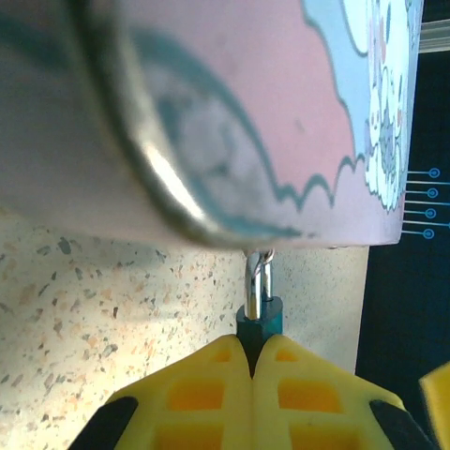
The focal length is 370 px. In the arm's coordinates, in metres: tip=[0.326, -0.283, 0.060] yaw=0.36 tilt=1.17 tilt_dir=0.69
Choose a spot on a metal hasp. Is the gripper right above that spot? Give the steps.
Metal hasp: pixel (261, 314)
Spot straight below the gripper: (109, 323)
Error right in the picture ≈ 0.001 m
Error up in the picture ≈ 0.012 m
Picture right, in the arm's axes = (cos(yaw), sin(yaw)) = (cos(0.36), sin(0.36)) = (0.936, 0.352)
Picture up, in the arm's axes = (-sin(yaw), cos(yaw)) = (-0.352, 0.936)
Move = error right × picture right + error up × picture up = 0.001 × (0.936, 0.352) + 0.012 × (-0.352, 0.936) = (-0.003, 0.012) m
New position = tip + move = (0.326, -0.283) + (-0.003, 0.012) = (0.323, -0.271) m
Length of the move = √((-0.003)² + 0.012²) = 0.012 m
Lined up (within 0.02 m)? 0.012 < 0.02, so yes
